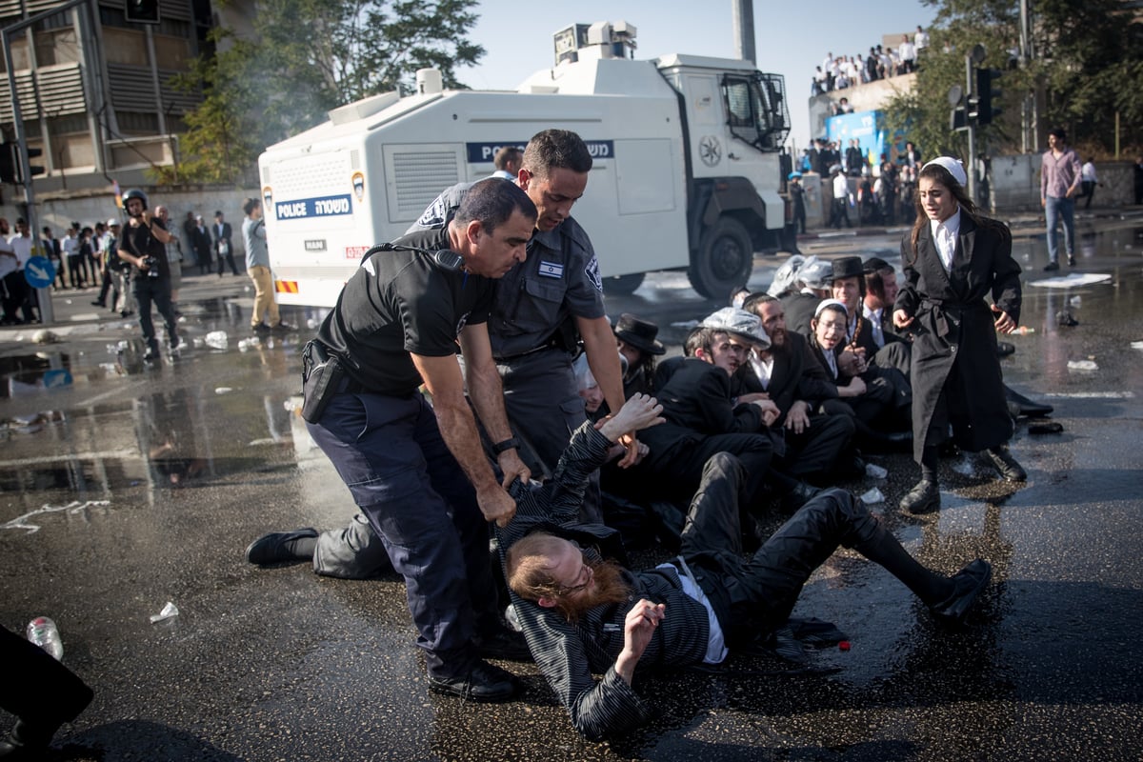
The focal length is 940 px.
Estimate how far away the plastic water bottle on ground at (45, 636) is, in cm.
377.0
